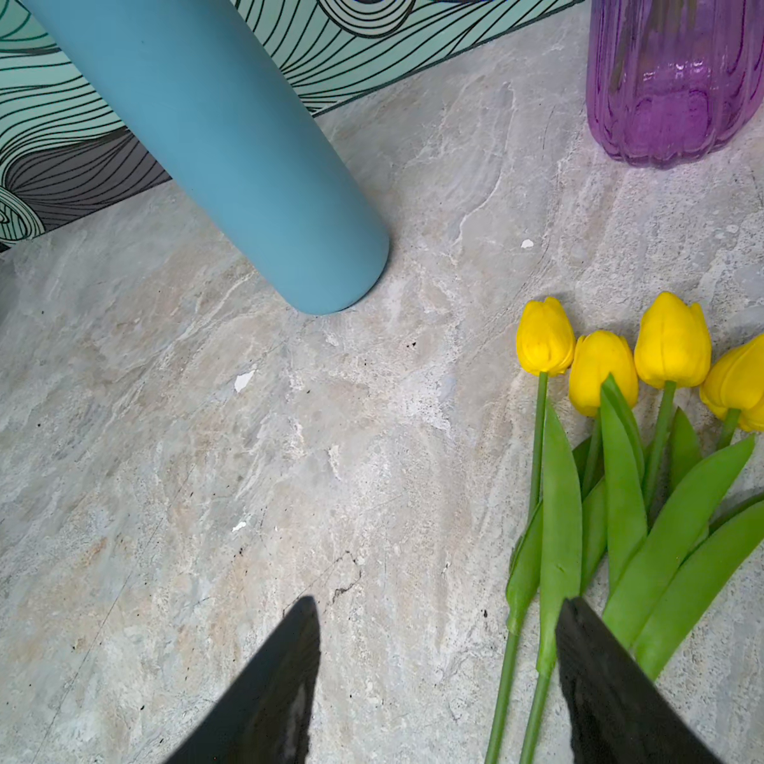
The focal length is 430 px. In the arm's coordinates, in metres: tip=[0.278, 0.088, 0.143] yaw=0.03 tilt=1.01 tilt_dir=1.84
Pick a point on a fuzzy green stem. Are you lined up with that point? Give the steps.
Fuzzy green stem: pixel (546, 675)
Going straight down, the gripper lands at: (536, 628)
Error right in the image ≈ 0.004 m
Error up in the image ≈ -0.018 m
Image right, in the arm's axes = (cos(yaw), sin(yaw)) = (cos(0.03), sin(0.03)) = (1.000, 0.030)
Image up, in the arm's axes = (-sin(yaw), cos(yaw)) = (-0.030, 1.000)
Move = error right × image right + error up × image up = 0.004 × (1.000, 0.030) + (-0.018) × (-0.030, 1.000) = (0.005, -0.018) m
New position = tip + move = (0.278, 0.088) + (0.005, -0.018) = (0.283, 0.070) m
Distance to move = √(0.005² + (-0.018)²) = 0.019 m
Lined up (within 0.02 m)? 0.019 < 0.02, so yes
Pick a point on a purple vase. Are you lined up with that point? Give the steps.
Purple vase: pixel (678, 56)
Going straight down, the gripper lands at: (536, 628)
Error right in the image ≈ 0.119 m
Error up in the image ≈ 0.264 m
Image right, in the arm's axes = (cos(yaw), sin(yaw)) = (cos(0.03), sin(0.03)) = (1.000, 0.030)
Image up, in the arm's axes = (-sin(yaw), cos(yaw)) = (-0.030, 1.000)
Move = error right × image right + error up × image up = 0.119 × (1.000, 0.030) + 0.264 × (-0.030, 1.000) = (0.111, 0.268) m
New position = tip + move = (0.278, 0.088) + (0.111, 0.268) = (0.389, 0.356) m
Distance to move = √(0.111² + 0.268²) = 0.290 m
Lined up (within 0.02 m)? 0.290 ≥ 0.02, so no
